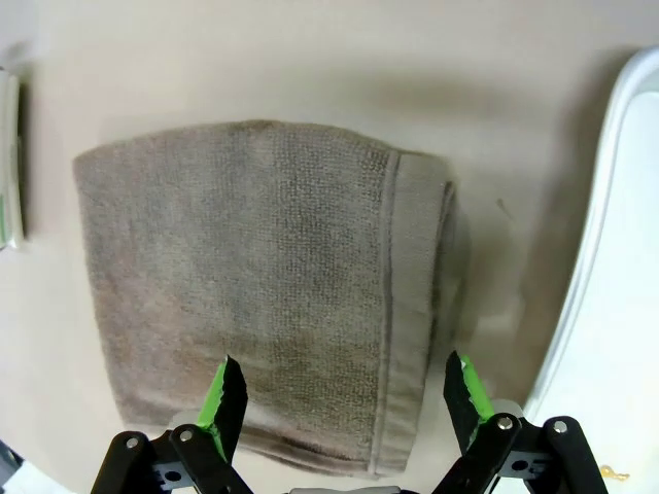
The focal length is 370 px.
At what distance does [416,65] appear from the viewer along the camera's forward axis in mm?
124

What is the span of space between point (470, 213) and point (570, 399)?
0.354 ft

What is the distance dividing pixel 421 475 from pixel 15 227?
28.3cm

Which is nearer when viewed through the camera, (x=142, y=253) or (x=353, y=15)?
(x=353, y=15)

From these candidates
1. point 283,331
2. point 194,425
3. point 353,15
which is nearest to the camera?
point 194,425

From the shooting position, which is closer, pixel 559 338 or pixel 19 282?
pixel 559 338

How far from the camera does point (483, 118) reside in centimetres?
12.5

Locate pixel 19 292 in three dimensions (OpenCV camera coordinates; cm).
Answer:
(-22.7, 2.9, 20.8)

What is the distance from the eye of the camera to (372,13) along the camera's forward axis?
121 mm

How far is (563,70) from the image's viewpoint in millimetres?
112

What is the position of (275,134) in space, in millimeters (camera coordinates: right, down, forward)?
(-20, -44, 133)

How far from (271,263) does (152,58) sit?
0.11 metres

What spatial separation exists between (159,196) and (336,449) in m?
0.14

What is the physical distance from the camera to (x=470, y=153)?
5.13 inches

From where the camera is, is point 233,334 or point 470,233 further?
point 233,334

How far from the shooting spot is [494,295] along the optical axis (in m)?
0.14

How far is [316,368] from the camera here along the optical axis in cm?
15.7

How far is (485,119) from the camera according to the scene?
12.5cm

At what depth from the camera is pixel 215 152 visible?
0.14m

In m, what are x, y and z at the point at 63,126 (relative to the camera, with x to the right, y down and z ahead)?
(-0.145, -0.069, 0.160)

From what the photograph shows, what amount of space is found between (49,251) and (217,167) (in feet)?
0.46

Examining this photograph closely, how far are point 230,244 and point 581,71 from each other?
15.8 centimetres

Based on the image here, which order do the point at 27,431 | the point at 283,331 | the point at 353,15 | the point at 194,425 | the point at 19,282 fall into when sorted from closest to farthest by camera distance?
the point at 194,425
the point at 353,15
the point at 283,331
the point at 19,282
the point at 27,431
